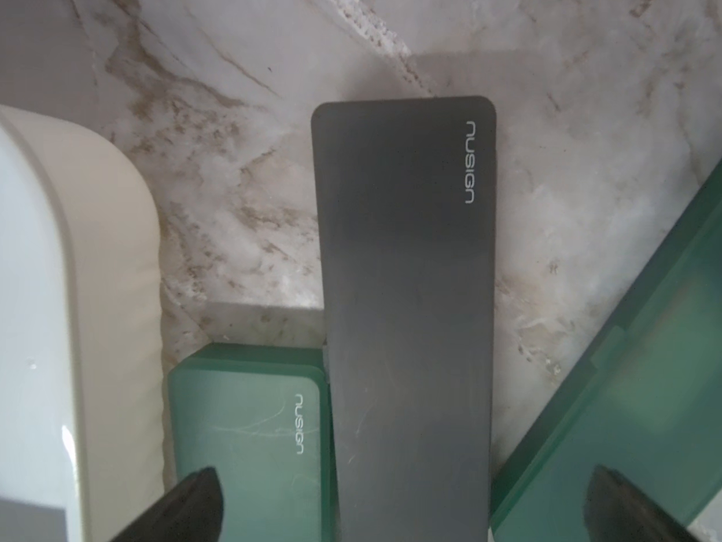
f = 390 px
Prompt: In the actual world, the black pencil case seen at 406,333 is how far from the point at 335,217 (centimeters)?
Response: 5.3 centimetres

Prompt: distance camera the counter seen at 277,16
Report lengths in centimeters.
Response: 16.4 centimetres

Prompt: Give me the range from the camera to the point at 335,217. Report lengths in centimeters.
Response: 15.3 centimetres

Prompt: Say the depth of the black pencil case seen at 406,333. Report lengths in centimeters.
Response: 16.1 centimetres

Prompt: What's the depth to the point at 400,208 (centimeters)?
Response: 14.9 centimetres

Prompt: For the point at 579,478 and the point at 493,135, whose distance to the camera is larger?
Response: The point at 579,478

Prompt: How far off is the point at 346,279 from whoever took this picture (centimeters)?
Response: 15.8 centimetres

